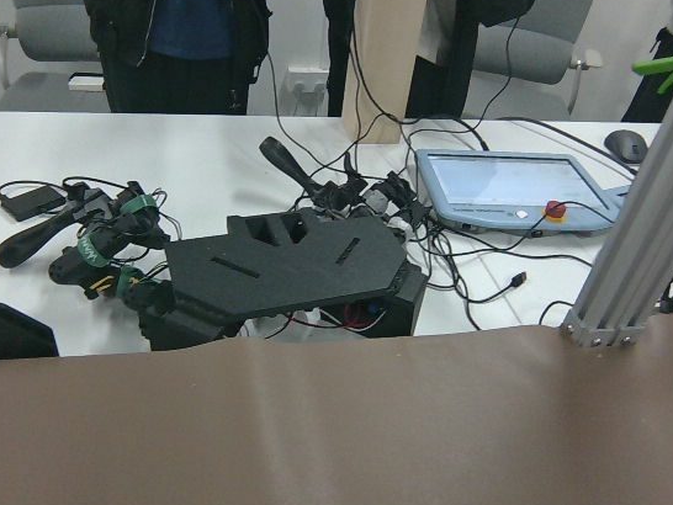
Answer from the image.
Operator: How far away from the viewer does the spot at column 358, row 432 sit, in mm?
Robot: 453 mm
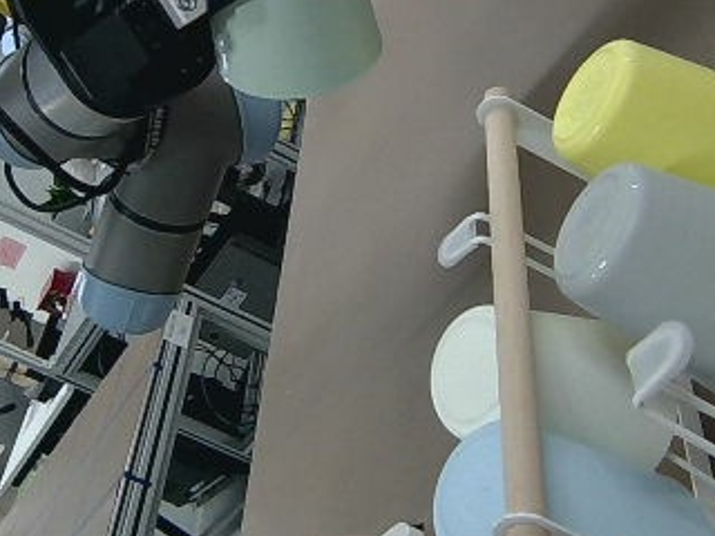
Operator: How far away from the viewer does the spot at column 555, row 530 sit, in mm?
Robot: 335 mm
